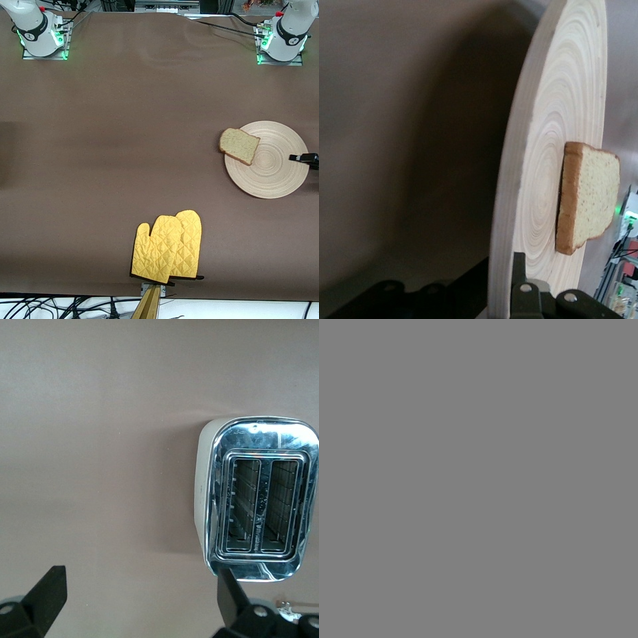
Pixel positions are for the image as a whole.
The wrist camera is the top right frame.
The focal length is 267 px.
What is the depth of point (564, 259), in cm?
28.3
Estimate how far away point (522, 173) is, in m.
0.09
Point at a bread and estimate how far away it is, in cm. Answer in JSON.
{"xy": [589, 192], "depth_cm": 26.2}
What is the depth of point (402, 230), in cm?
14.1
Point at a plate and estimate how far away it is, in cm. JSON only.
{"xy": [551, 137], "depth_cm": 20.1}
